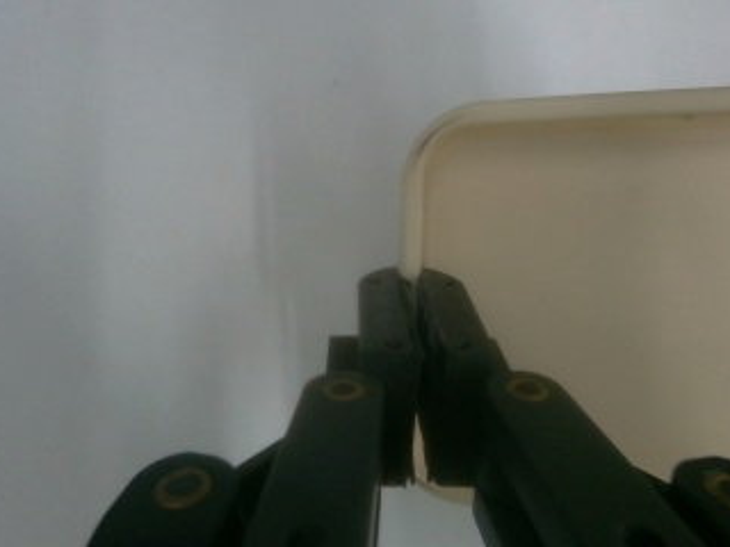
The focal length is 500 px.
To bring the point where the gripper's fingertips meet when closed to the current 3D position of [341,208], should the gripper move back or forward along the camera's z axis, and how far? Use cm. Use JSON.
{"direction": "forward", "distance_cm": 5.1}

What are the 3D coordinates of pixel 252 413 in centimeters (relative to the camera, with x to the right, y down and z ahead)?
(-3.3, 4.2, 14.6)

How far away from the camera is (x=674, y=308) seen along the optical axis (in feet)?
0.444

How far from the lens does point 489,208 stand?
13.2cm

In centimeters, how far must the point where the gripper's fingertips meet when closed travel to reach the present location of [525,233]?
4.4

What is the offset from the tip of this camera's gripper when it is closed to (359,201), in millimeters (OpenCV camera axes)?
(-10, -31, 54)

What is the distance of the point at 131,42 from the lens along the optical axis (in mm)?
150

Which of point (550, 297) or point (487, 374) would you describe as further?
point (550, 297)

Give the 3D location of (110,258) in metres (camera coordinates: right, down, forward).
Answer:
(-0.072, -0.004, 0.140)

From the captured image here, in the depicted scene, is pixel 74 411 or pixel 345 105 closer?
pixel 74 411

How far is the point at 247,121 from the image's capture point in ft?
0.518

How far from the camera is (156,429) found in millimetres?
138

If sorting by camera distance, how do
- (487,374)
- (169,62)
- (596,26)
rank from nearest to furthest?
1. (487,374)
2. (169,62)
3. (596,26)

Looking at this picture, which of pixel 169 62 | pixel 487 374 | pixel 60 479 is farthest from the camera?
pixel 169 62

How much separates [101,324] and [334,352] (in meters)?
0.083

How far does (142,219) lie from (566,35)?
180mm

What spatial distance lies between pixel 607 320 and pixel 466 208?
0.165ft

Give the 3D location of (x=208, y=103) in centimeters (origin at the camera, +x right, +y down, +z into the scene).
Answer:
(-4.9, -5.3, 15.5)

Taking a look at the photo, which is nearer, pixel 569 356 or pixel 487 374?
pixel 487 374

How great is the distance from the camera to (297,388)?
0.151 metres

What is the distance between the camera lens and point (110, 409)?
13.5cm

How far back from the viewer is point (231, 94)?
157 mm

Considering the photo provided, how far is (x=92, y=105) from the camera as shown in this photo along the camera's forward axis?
14.4 cm

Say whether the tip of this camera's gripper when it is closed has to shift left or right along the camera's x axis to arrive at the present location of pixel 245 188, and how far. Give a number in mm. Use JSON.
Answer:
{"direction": "left", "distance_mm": 45}

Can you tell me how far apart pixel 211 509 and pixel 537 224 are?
0.355ft

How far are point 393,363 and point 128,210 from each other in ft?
0.338
